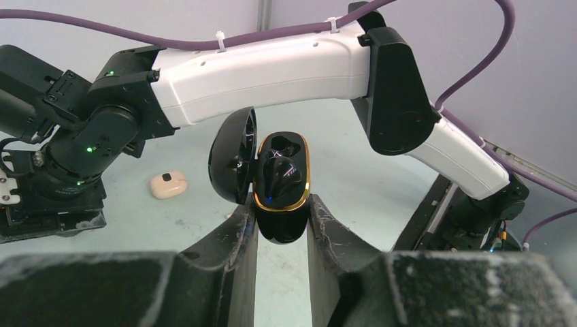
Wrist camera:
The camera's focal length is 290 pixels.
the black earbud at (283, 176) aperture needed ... 1.4 centimetres.
